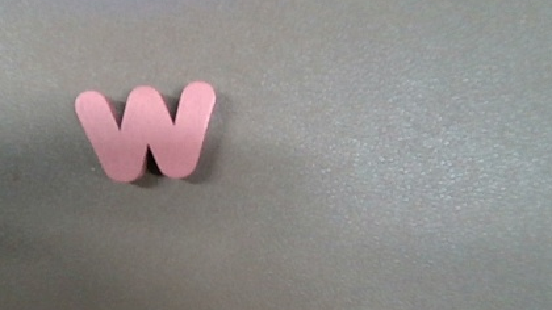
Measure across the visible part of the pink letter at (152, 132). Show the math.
Actual size ≈ 3.0 cm
Edge pixels: (88, 138), (206, 128)
Apparent size = √((206 − 88)² + (138 − 128)²) = 118 px
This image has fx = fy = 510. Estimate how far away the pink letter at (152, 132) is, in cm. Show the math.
Depth = focal length × actual size ÷ apparent size = 510 × 3.0 ÷ 118 = 13.0 cm
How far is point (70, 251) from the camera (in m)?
0.142
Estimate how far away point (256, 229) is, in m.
0.141
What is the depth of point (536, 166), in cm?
13.7
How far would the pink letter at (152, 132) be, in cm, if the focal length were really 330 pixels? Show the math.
Depth = focal length × actual size ÷ apparent size = 330 × 3.0 ÷ 118 = 8.4 cm
